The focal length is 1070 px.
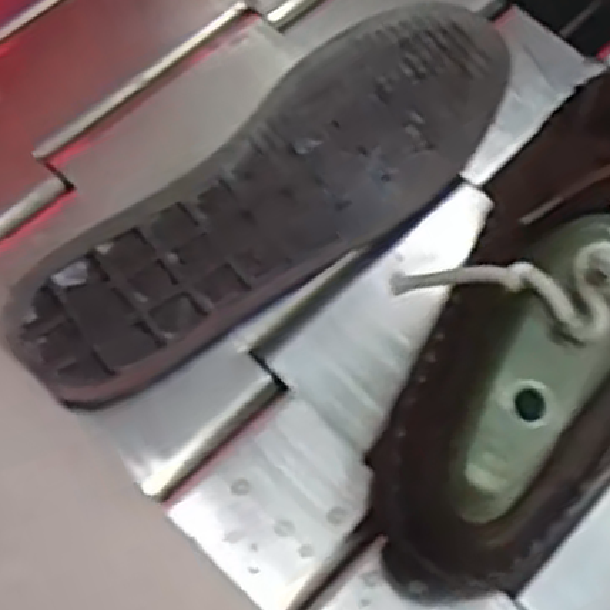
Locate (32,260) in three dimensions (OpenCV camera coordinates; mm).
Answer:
(-112, -19, 435)

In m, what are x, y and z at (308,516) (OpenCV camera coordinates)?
(0.001, 0.079, 0.404)

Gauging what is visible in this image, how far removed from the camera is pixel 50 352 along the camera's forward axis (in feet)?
1.369

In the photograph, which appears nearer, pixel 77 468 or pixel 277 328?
pixel 77 468

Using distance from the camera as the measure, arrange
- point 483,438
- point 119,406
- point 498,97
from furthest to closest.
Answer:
point 498,97 > point 119,406 > point 483,438

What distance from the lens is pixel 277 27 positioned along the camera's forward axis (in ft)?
1.650

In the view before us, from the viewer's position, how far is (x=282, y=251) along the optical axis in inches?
17.47

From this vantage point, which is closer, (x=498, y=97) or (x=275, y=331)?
(x=275, y=331)

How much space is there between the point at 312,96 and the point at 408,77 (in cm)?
4.6

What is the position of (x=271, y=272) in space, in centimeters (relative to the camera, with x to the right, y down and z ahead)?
(-1.4, -1.3, 44.0)

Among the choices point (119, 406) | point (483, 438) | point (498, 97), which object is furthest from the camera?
point (498, 97)

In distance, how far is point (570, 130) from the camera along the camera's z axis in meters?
0.442

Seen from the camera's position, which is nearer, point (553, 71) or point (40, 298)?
point (40, 298)

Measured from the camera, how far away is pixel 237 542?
0.399 m

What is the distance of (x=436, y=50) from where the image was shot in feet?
1.609

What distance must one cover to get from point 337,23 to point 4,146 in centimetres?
16.8

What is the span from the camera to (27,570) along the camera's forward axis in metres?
0.336

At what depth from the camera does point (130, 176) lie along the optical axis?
454 mm

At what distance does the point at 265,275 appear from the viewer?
44.0cm

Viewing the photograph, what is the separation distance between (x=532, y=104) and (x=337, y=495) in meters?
0.206

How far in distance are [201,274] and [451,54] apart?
0.161 metres

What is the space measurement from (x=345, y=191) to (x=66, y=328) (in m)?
0.130

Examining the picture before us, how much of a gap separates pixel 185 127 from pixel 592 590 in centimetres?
25.0
